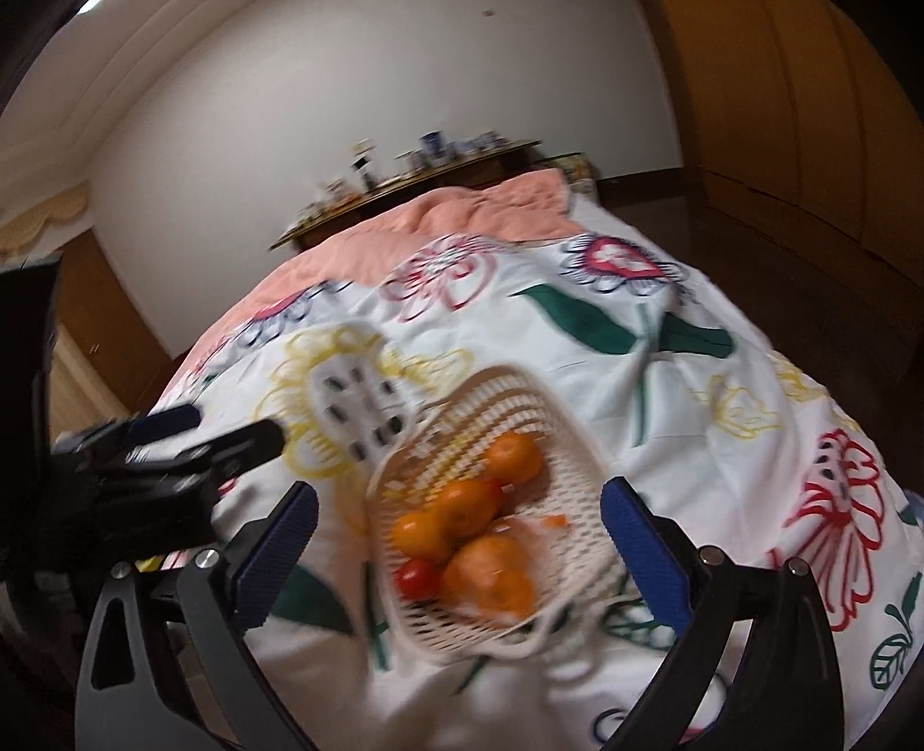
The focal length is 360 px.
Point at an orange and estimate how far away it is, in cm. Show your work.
Position in the image: (514, 457)
Opposite edges: (484, 457), (542, 457)
Apparent size = 542 − 484 = 58 px
Actual size ≈ 4.1 cm
Depth = focal length × actual size / apparent size = 360 × 4.1 / 58 = 25.4 cm
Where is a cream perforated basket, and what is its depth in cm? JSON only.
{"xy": [498, 400], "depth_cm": 25.4}
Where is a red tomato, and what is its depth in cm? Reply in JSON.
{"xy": [418, 577], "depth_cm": 20.1}
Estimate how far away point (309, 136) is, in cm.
210.6
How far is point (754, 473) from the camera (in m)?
0.172
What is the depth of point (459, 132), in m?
2.224
